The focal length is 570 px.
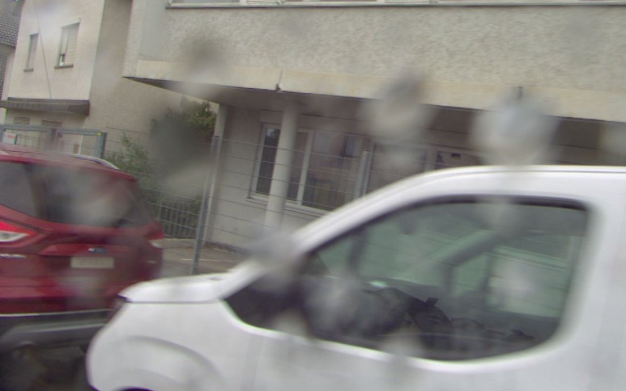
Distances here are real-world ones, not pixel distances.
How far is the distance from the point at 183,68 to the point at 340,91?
3.49 metres

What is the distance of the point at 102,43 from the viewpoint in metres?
17.0

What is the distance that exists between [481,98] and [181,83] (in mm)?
5729

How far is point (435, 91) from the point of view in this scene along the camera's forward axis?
25.4 ft

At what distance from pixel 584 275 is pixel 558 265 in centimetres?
7

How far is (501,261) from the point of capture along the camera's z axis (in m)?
1.69

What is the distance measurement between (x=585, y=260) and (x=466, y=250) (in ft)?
1.14

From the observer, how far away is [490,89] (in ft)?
24.0

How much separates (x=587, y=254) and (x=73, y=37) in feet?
65.9

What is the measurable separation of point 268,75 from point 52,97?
12918mm

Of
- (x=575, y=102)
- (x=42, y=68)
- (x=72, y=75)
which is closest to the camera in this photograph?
(x=575, y=102)

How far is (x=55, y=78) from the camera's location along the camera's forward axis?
19.7 m

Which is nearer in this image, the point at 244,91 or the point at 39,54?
the point at 244,91

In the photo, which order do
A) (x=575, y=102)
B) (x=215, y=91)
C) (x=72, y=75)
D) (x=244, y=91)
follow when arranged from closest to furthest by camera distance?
1. (x=575, y=102)
2. (x=244, y=91)
3. (x=215, y=91)
4. (x=72, y=75)

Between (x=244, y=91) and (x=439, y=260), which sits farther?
(x=244, y=91)

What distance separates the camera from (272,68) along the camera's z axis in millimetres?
9927

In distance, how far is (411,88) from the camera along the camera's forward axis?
7941 mm

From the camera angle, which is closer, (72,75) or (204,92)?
(204,92)

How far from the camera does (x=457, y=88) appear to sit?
24.8 feet

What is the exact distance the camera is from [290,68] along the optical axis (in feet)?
31.9

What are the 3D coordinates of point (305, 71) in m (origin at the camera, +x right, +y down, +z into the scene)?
(-0.11, -1.99, 9.53)

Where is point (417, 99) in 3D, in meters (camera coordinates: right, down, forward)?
(1.46, -1.28, 7.86)

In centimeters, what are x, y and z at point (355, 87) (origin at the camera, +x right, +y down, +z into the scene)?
(65, -154, 847)
